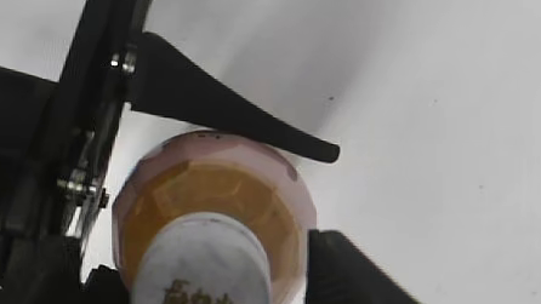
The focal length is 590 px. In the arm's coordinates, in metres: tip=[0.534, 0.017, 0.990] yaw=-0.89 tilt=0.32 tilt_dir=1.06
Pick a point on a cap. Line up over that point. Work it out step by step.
Cap: pixel (200, 293)
Going straight down, the gripper lands at: (195, 277)
Offset right in the picture: about 0.001 m
Offset up in the picture: about -0.003 m
Picture right, in the arm's axes = (cos(yaw), sin(yaw)) = (cos(-0.89), sin(-0.89)) = (0.629, -0.777)
Picture up, in the arm's axes = (-sin(yaw), cos(yaw)) = (0.777, 0.629)
Move = offset right * picture right + offset up * picture up = 0.001 * (0.629, -0.777) + (-0.003) * (0.777, 0.629) = (-0.002, -0.003) m
New position = tip + move = (0.534, 0.017) + (-0.002, -0.003) = (0.532, 0.014) m
Length of the move = sqrt((-0.002)^2 + (-0.003)^2) = 0.004 m
Lined up before the move (within 0.02 m)? 0.004 < 0.02, so yes
